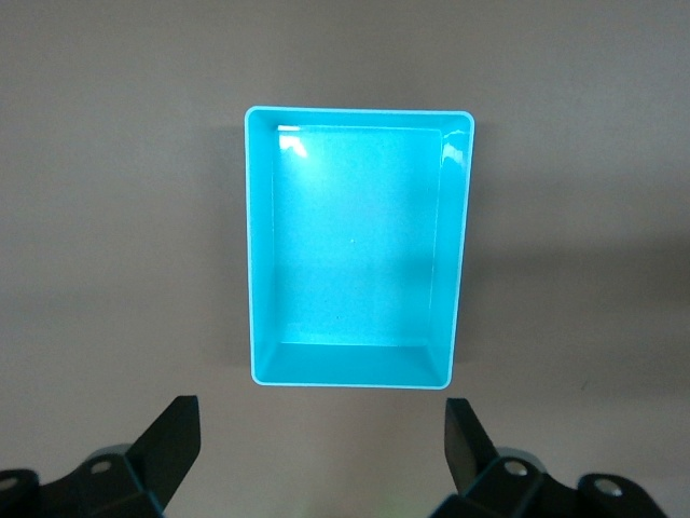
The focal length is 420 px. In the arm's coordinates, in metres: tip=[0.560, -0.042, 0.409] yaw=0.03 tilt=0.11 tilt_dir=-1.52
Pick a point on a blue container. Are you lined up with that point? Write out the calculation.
Blue container: pixel (356, 247)
Where the gripper would land: (340, 249)
Error right in the picture ≈ 0.022 m
Error up in the picture ≈ 0.002 m
Picture right, in the arm's axes = (cos(yaw), sin(yaw)) = (cos(0.03), sin(0.03)) = (1.000, 0.030)
Picture up, in the arm's axes = (-sin(yaw), cos(yaw)) = (-0.030, 1.000)
Move = error right × picture right + error up × picture up = 0.022 × (1.000, 0.030) + 0.002 × (-0.030, 1.000) = (0.022, 0.003) m
Target = tip + move = (0.560, -0.042) + (0.022, 0.003) = (0.582, -0.039) m
Length of the move = √(0.022² + 0.003²) = 0.022 m
Lined up (within 0.02 m)? 0.022 ≥ 0.02, so no
